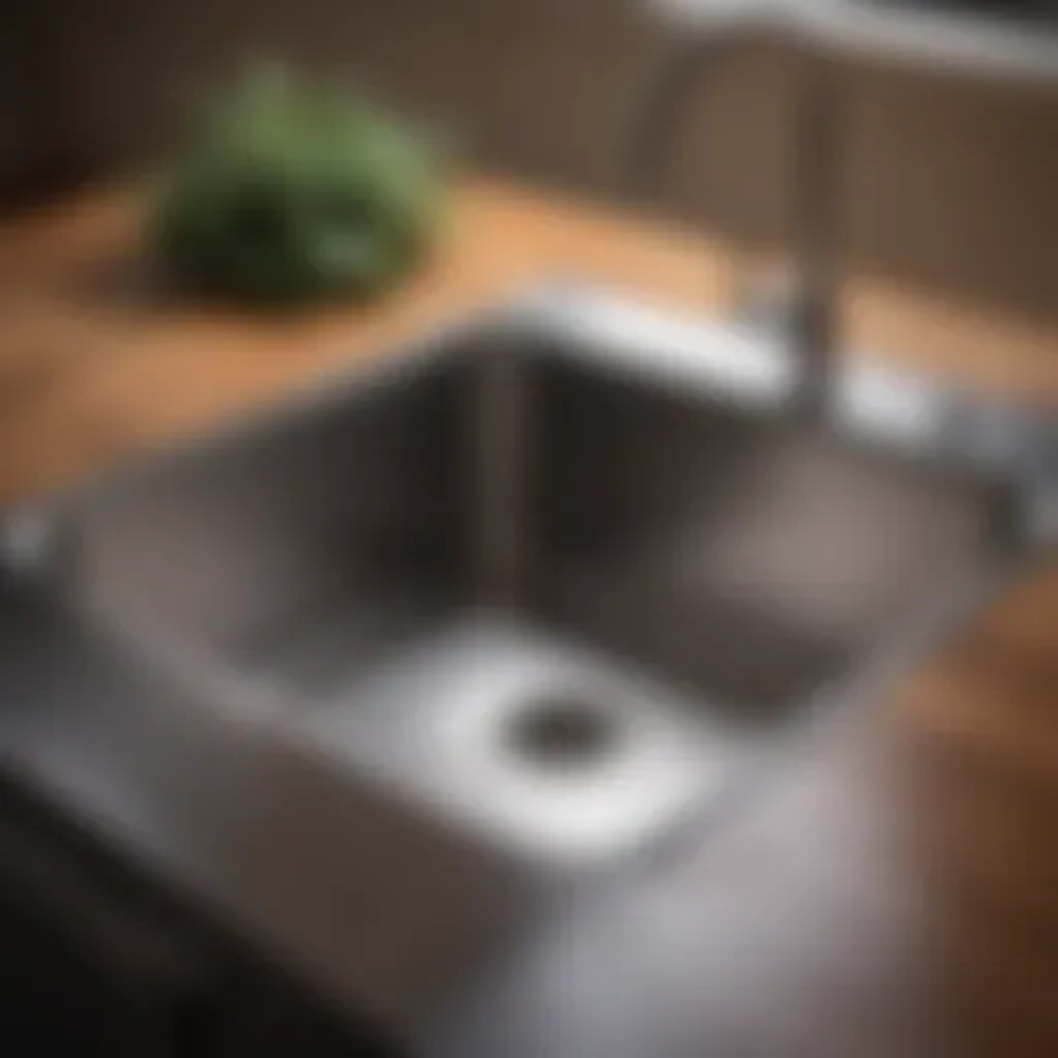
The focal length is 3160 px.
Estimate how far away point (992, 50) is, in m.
1.96
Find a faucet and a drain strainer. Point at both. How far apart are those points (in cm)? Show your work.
Faucet: pixel (806, 189), depth: about 210.3 cm
Drain strainer: pixel (563, 732), depth: about 208.4 cm
Offset across the image: about 39.5 cm
Depth offset = 210.3 - 208.4 = 1.9 cm
Straight-line distance = sqrt(offset across the image^2 + depth offset^2) = sqrt(39.5^2 + 1.9^2) = 39.5 cm
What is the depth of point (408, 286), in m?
2.20
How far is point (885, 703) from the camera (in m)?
1.72
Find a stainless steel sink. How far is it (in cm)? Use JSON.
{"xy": [546, 565], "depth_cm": 216.9}
